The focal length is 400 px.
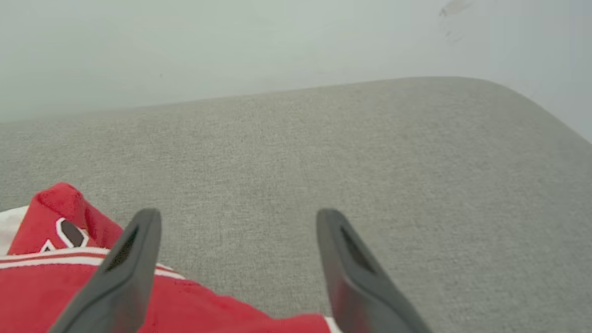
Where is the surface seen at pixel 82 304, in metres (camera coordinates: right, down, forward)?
(-0.041, 0.027, 0.069)

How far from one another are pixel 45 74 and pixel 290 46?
1.242 feet

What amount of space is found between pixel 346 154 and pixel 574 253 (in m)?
0.162

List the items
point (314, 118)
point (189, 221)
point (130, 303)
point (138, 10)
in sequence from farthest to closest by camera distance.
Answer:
point (138, 10) → point (314, 118) → point (189, 221) → point (130, 303)

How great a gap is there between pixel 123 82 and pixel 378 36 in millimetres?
396

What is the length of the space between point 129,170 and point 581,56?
73.9cm

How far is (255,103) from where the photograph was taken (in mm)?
428

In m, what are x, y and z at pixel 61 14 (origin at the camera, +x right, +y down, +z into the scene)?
(-0.330, -0.217, 0.520)

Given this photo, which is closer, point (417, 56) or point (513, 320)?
point (513, 320)

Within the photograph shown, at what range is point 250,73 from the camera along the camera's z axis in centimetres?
62.1

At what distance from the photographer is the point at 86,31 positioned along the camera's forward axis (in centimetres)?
54.0

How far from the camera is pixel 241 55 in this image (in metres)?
0.604

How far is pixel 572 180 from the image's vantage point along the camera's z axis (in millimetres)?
323

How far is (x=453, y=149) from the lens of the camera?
34.9 centimetres

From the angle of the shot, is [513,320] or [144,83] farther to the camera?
[144,83]

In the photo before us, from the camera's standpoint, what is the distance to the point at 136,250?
0.085 metres

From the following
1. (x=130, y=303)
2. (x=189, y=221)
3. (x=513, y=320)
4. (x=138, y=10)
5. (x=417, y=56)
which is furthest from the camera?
(x=417, y=56)

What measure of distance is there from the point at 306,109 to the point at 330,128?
5.1cm

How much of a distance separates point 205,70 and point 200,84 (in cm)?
2.3

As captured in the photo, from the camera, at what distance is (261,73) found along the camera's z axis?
62.4 centimetres

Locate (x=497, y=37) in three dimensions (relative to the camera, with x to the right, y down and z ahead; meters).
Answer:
(0.305, -0.197, 0.665)

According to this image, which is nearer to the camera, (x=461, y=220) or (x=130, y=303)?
(x=130, y=303)

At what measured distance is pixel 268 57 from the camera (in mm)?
614
